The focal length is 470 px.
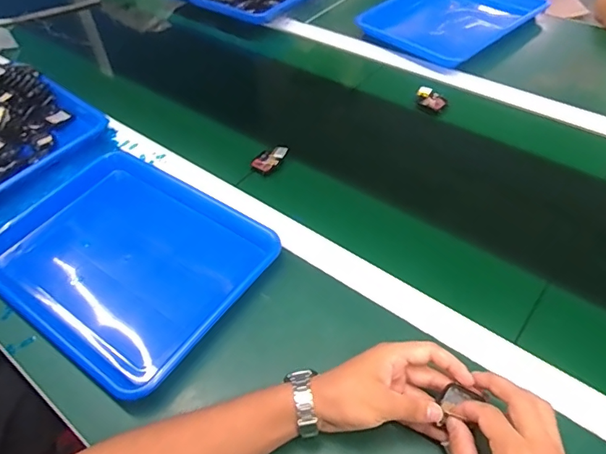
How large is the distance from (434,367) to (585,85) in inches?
26.76

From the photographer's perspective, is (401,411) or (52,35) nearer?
(401,411)

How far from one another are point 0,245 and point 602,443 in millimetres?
697

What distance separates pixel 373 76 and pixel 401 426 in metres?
1.05

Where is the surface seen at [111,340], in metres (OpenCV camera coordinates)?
(-0.214, 0.127, 0.527)

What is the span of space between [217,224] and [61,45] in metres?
0.70

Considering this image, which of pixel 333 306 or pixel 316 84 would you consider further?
pixel 316 84

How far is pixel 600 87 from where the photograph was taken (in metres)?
0.83

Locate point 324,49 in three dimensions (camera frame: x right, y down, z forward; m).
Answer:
(0.052, -0.448, 1.196)

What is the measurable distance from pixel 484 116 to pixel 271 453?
1.893 feet

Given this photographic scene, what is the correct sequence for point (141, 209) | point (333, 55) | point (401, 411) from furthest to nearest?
point (333, 55), point (141, 209), point (401, 411)

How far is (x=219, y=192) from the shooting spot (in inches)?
28.56

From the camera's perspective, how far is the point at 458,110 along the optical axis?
74.8cm

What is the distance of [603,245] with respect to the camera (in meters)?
1.06

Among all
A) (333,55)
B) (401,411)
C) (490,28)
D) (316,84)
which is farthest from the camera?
(316,84)

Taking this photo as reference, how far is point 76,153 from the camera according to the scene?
72.2 centimetres

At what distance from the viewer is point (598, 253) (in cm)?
107.1

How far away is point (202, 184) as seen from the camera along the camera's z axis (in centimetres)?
72.2

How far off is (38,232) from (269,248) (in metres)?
0.32

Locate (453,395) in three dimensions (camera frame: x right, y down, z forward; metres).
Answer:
(0.131, 0.148, 0.416)

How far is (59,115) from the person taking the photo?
0.77 metres

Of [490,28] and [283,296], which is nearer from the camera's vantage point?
[283,296]

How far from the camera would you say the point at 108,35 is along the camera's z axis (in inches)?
55.53
